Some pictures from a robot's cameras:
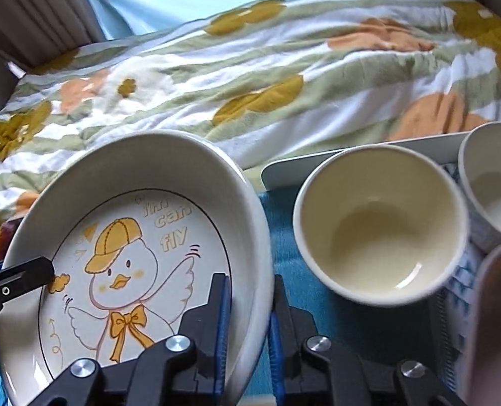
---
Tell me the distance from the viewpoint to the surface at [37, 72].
107.7 cm
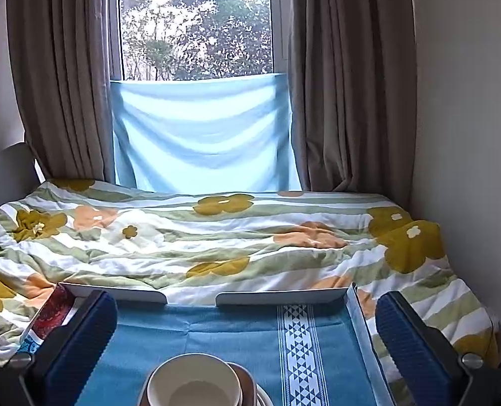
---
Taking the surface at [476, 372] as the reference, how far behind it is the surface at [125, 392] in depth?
34.4 cm
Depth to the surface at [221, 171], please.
176.2 cm
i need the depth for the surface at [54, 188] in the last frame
144.2 cm
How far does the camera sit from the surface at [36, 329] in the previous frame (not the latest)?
14.7 cm
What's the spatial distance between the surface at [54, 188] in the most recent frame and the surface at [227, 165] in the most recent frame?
100.0 cm
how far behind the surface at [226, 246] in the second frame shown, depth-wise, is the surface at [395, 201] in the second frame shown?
40.2 cm
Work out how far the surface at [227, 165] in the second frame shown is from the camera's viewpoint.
175.1 cm
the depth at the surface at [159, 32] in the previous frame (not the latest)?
108.4 cm
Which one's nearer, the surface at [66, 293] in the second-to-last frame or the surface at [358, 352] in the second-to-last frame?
The surface at [66, 293] in the second-to-last frame
